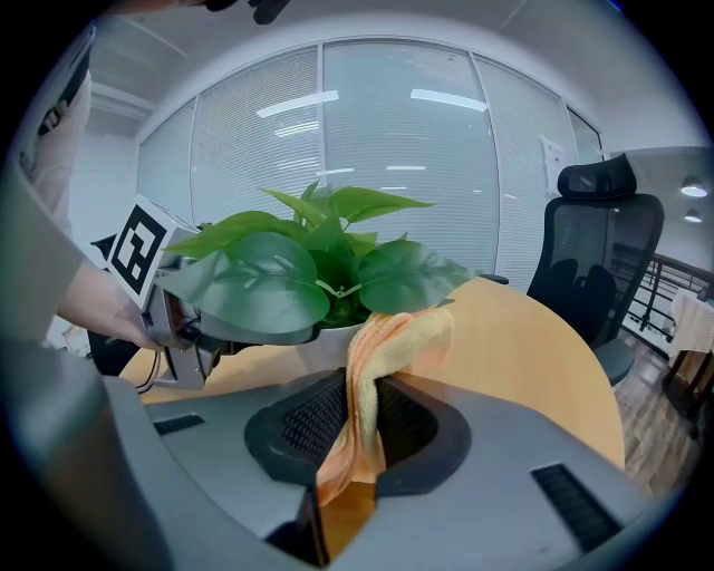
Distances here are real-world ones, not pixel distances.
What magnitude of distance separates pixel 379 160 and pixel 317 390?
1083mm

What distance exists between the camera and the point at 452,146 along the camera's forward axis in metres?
0.77

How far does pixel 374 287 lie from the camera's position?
0.11 m

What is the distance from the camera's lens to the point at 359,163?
0.84 meters

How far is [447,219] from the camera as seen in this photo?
91.1 centimetres

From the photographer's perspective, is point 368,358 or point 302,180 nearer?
point 368,358

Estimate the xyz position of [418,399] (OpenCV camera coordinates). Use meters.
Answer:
(0.027, 0.052, 0.065)

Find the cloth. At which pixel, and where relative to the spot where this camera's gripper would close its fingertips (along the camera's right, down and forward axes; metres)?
(360, 413), offset (0.008, 0.025, -0.018)

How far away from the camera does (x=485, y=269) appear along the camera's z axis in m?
0.99

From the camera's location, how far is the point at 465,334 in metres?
0.25

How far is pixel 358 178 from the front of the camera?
86.5cm

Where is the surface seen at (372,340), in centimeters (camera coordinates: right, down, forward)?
(0.8, 3.5, 10.3)

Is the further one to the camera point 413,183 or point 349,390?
point 413,183

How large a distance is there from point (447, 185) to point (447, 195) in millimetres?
62

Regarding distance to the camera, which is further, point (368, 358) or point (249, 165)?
point (249, 165)

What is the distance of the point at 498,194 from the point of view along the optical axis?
2.720ft

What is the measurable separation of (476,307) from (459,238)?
2.575ft

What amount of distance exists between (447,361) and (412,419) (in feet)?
0.56

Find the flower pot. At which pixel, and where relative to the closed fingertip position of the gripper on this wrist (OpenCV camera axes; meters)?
[322, 341], offset (-0.019, -0.012, 0.012)
